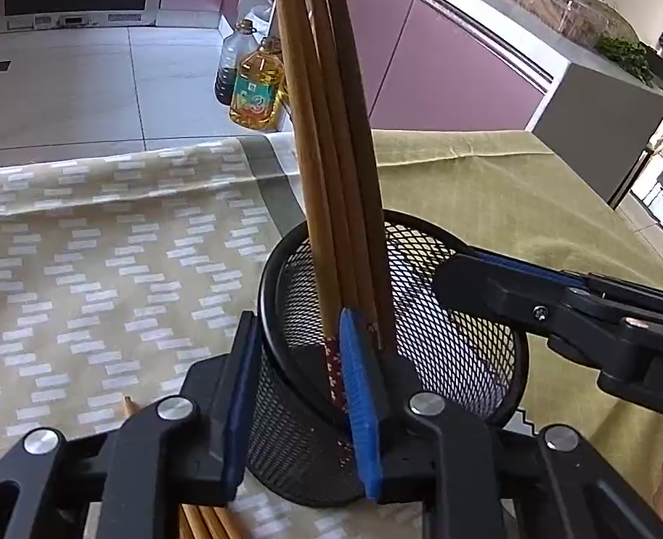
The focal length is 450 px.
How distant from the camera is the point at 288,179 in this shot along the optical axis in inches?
11.57

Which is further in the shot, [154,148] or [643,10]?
[643,10]

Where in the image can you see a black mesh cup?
(441, 355)

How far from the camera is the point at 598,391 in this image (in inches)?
10.28

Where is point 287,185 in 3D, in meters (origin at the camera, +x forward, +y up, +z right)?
(0.292, 0.055, -0.029)

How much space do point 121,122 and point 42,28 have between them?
3.275 ft

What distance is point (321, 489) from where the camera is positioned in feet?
0.53

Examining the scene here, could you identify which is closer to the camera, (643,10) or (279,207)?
(279,207)

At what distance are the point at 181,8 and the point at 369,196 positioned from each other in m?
2.36

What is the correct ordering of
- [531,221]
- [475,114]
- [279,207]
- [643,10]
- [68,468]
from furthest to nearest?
1. [643,10]
2. [475,114]
3. [531,221]
4. [279,207]
5. [68,468]

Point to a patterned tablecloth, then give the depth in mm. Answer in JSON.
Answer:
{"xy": [6, 282], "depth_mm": 184}

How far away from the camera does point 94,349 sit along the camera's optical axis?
187 mm

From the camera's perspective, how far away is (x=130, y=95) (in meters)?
1.52

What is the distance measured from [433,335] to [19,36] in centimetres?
237.9

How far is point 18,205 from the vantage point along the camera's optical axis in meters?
0.20

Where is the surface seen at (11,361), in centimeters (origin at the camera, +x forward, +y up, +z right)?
(16.5, -4.8, -14.5)

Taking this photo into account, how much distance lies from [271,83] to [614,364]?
5.144 feet

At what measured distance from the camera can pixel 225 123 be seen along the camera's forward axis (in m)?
1.58

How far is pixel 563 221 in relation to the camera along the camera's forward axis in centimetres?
38.6
